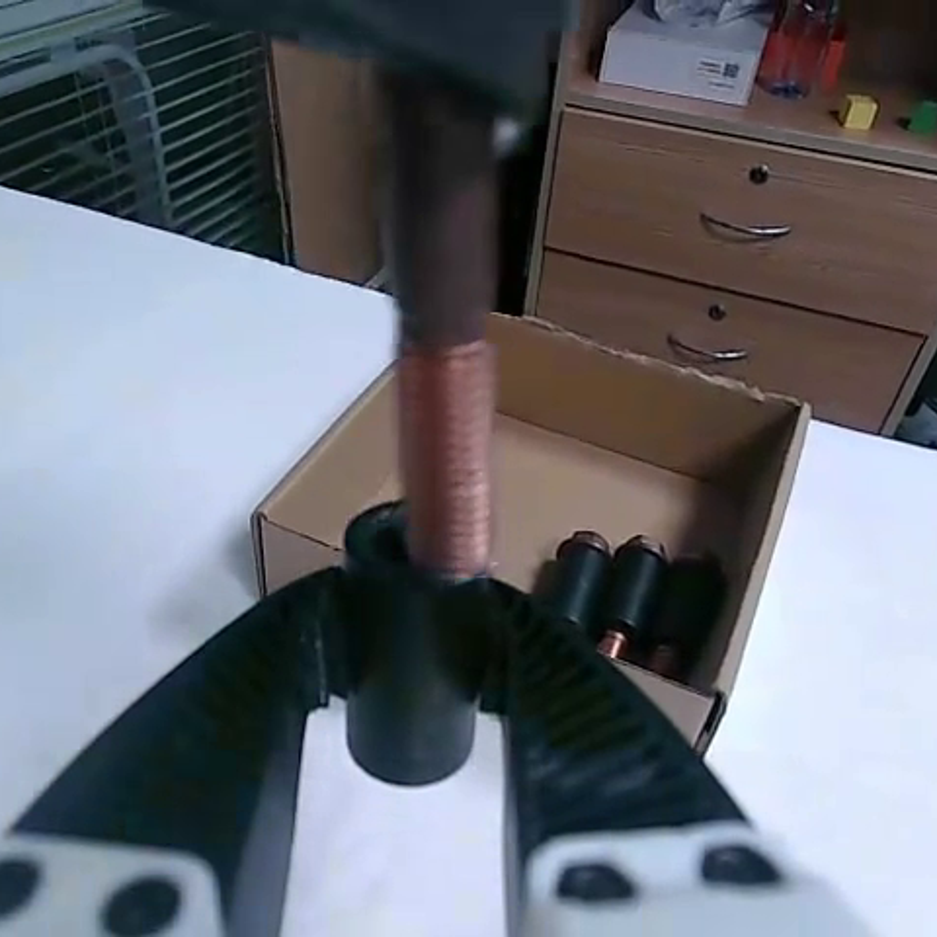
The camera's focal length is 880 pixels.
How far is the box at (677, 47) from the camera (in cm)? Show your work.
Actual size ≈ 18.4 cm
Edge pixels: (608, 36), (758, 62)
Size in the image = sqrt((758 - 608)^2 + (62 - 36)^2) = 152 px
Distance = focal length * actual size / size in the image = 880 * 18.4 / 152 = 106.5 cm
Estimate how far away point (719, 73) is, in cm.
107.2
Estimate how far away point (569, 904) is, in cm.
7.3
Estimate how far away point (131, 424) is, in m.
0.389
